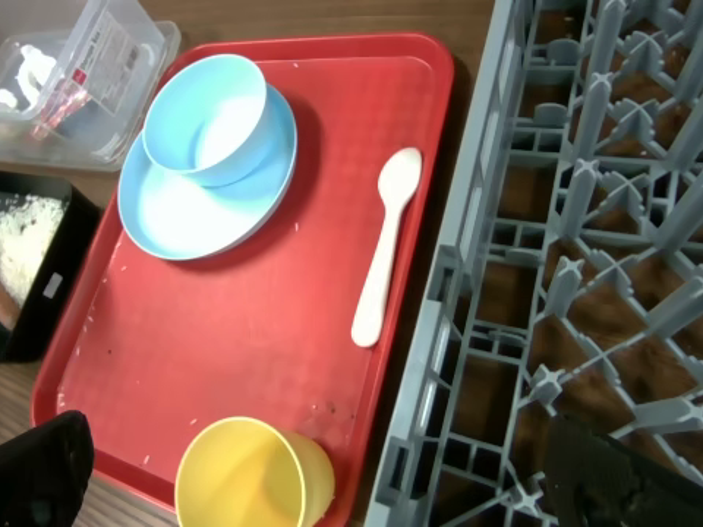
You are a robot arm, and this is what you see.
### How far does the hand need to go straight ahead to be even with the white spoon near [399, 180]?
About 0.279 m.

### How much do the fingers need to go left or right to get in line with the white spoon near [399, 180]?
0.059 m to the right.

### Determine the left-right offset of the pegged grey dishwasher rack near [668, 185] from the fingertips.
0.209 m to the right.

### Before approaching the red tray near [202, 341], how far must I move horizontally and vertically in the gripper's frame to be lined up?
0.093 m to the left; 0.145 m down.

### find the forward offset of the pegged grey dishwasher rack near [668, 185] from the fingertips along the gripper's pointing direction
About 0.206 m.

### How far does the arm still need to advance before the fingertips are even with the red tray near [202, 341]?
About 0.246 m.

